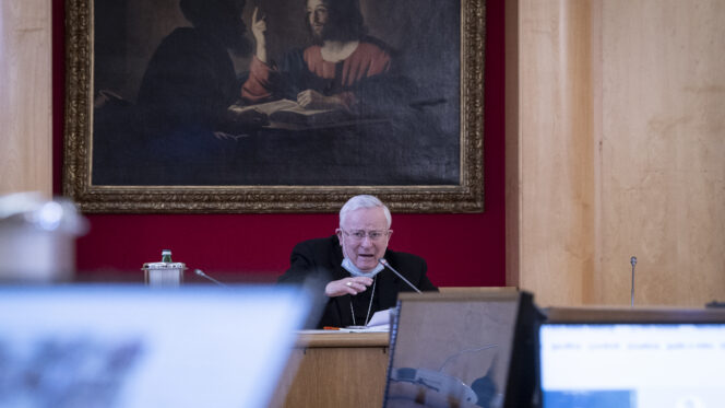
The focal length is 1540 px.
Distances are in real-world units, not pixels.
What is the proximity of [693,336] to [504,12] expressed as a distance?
25.7 feet

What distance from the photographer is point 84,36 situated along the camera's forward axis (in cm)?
984

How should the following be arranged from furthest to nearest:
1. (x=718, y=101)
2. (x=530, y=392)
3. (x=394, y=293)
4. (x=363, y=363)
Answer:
(x=718, y=101) → (x=394, y=293) → (x=363, y=363) → (x=530, y=392)

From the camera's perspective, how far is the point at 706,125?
31.0 ft

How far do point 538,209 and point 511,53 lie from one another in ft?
3.60

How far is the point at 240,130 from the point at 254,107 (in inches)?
6.9

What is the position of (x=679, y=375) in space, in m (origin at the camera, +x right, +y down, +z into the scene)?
(0.52, 0.28, 2.50)

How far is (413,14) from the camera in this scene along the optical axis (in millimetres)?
10055

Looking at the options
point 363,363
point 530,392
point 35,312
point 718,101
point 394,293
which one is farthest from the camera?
point 718,101

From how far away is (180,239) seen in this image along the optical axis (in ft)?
33.1

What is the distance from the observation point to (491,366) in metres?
2.74

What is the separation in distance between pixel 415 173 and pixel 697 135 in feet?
5.98

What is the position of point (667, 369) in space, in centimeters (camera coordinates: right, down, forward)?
(50, 27, 250)

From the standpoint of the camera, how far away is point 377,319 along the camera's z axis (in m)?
6.36

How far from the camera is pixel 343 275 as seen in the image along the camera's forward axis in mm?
7918

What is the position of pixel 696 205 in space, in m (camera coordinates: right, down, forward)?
(2.05, 0.01, 9.47)

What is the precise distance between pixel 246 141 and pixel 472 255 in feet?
5.55

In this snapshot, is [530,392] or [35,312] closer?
[35,312]

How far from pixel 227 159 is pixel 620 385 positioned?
760cm

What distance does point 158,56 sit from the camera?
9906 mm

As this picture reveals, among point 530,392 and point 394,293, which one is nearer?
point 530,392

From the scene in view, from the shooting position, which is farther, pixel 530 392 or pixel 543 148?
pixel 543 148

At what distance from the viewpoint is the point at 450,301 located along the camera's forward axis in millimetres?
2859
